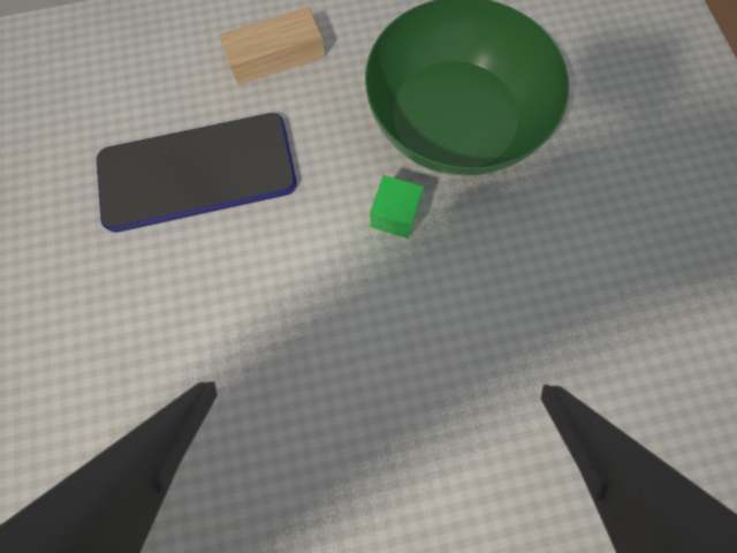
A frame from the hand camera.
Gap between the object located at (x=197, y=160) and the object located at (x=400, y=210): 6cm
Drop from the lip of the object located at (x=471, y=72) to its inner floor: 4cm
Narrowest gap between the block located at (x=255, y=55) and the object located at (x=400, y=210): 13cm
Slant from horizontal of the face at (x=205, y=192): 0 degrees
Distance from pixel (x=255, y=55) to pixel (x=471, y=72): 17cm
